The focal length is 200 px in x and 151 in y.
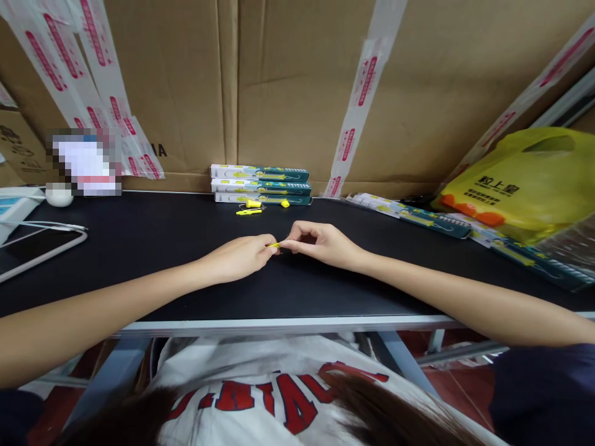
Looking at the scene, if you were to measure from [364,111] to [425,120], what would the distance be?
131 mm

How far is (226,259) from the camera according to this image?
211 mm

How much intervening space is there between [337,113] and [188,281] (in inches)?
18.31

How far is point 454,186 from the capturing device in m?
0.550

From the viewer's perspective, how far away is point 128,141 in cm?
35.3

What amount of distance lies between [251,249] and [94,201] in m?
0.419

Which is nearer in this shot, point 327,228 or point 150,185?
point 327,228

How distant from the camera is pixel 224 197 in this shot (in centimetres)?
43.3

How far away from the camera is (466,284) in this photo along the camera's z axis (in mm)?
274

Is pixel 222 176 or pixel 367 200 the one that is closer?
pixel 222 176

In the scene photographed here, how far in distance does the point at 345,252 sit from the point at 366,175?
362 millimetres

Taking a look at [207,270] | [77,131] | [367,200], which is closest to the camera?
[207,270]

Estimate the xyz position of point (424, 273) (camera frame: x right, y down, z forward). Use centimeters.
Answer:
(14.6, 8.1, 27.7)

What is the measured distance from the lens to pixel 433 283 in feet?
0.894

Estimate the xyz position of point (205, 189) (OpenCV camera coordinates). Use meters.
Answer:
(-0.227, -0.110, 0.467)

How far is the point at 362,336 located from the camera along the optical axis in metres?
0.484

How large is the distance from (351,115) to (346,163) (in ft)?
0.405

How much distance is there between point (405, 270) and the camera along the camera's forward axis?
0.912ft

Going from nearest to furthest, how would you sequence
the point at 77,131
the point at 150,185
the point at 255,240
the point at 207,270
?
the point at 207,270 → the point at 255,240 → the point at 77,131 → the point at 150,185

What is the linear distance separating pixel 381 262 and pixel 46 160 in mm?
660

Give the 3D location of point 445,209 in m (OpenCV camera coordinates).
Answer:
(0.346, -0.043, 0.577)

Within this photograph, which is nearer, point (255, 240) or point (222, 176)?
point (255, 240)

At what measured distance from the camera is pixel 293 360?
260 mm
